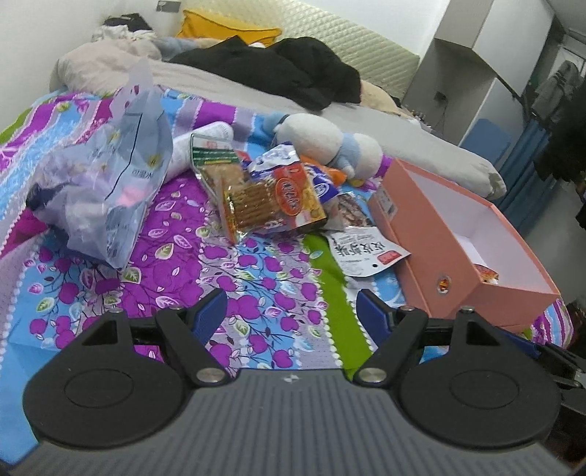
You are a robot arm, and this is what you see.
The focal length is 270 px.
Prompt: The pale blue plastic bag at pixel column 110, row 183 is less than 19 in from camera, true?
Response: yep

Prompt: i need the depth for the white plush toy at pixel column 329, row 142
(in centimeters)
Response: 51.2 cm

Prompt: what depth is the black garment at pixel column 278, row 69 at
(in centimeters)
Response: 73.8 cm

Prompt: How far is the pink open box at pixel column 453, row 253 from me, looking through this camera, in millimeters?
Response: 298 mm

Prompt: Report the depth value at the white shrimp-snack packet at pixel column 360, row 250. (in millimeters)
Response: 413 mm

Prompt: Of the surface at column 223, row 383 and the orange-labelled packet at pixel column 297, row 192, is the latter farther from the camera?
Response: yep

